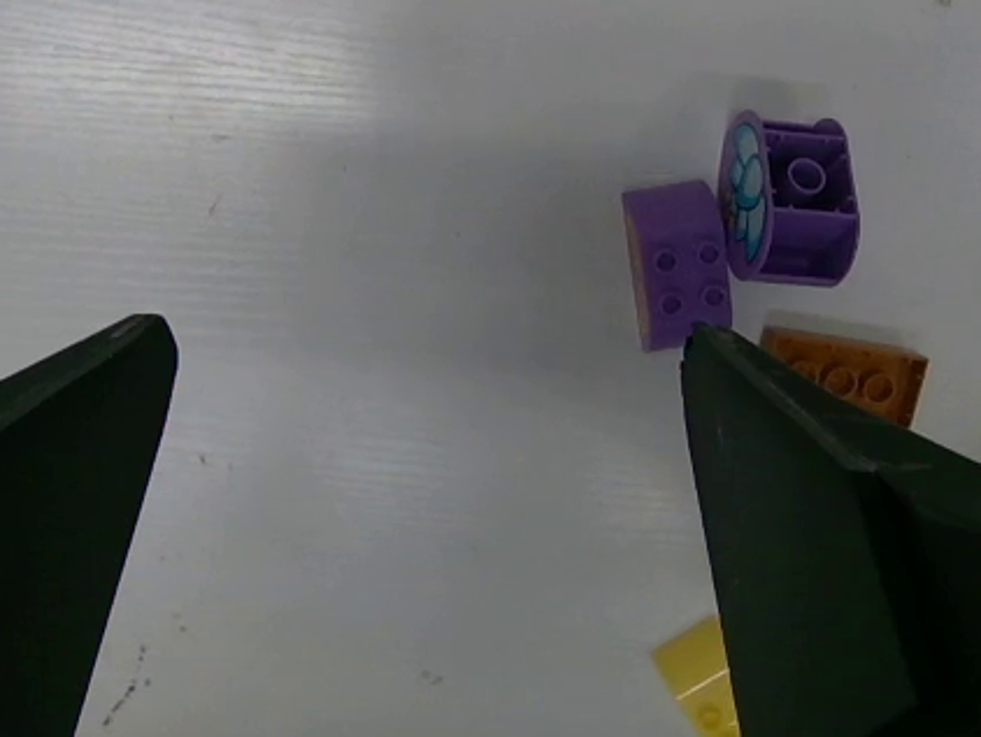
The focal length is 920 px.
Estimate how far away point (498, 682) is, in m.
0.378
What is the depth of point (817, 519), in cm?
8.5
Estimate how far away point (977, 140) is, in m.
0.350
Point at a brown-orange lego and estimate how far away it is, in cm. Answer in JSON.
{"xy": [847, 368], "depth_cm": 35.2}
